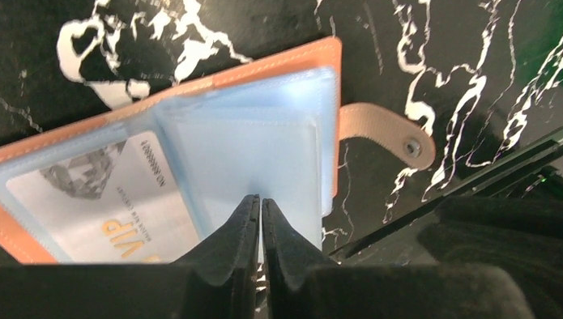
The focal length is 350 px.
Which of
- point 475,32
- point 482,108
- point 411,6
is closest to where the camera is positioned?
point 411,6

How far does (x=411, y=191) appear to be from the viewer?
0.274m

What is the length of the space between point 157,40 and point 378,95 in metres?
0.119

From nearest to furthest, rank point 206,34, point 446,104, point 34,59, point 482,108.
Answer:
point 34,59
point 206,34
point 446,104
point 482,108

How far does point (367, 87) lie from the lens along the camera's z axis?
0.604ft

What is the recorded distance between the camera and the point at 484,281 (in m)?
0.034

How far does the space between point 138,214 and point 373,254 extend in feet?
0.750

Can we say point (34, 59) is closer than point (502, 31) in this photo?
Yes

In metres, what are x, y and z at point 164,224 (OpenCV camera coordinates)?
(-0.055, 0.031, 0.162)

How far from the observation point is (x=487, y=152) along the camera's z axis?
29.4 centimetres

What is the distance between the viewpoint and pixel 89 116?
0.126 m

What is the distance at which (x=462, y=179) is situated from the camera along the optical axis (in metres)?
0.305

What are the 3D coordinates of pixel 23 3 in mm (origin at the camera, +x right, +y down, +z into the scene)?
(-75, -45, 98)

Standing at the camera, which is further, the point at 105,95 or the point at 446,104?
the point at 446,104

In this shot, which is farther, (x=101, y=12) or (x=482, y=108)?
(x=482, y=108)

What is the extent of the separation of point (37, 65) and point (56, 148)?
29mm

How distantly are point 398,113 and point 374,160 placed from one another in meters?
0.035

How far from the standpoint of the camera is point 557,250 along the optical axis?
0.346 feet

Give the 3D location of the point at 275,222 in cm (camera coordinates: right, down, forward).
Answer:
(-0.2, 2.0, 11.1)

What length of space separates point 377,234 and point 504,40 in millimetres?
166

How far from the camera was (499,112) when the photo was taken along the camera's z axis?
26.2 cm

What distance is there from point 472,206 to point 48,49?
15.7 centimetres

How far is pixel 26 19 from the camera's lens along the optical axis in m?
0.100
